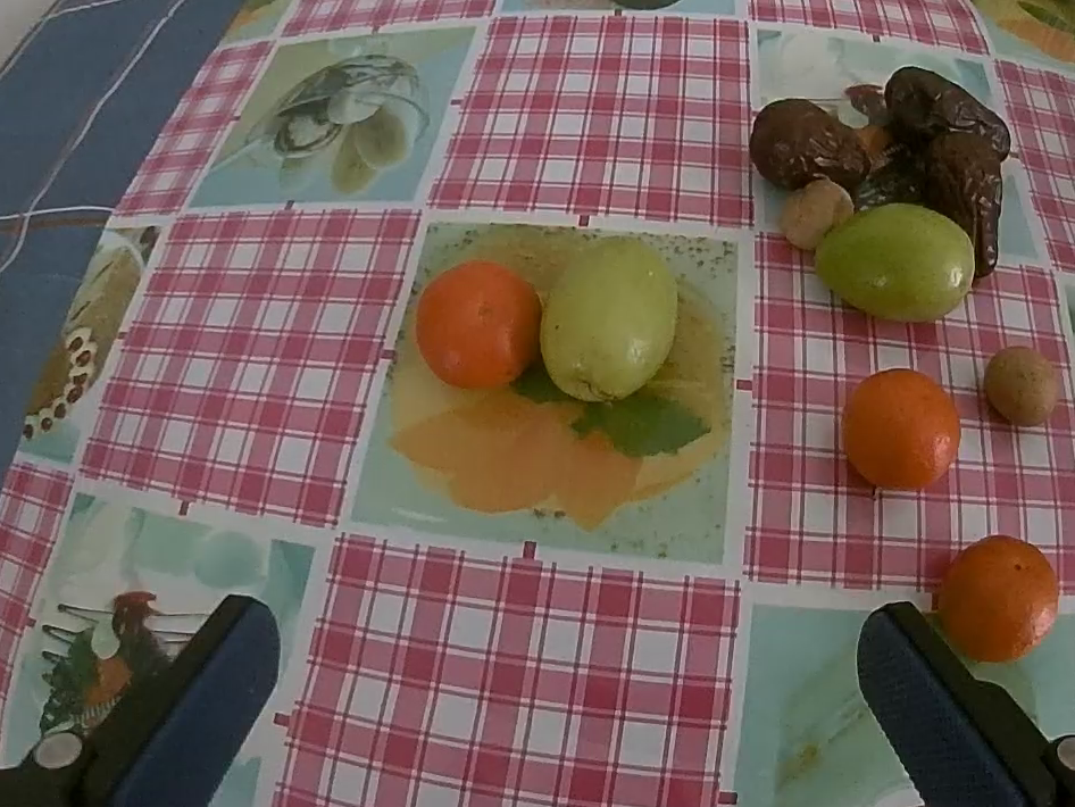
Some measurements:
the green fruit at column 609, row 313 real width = 4 centimetres
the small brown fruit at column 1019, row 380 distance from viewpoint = 18 centimetres
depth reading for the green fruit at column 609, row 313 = 19 centimetres
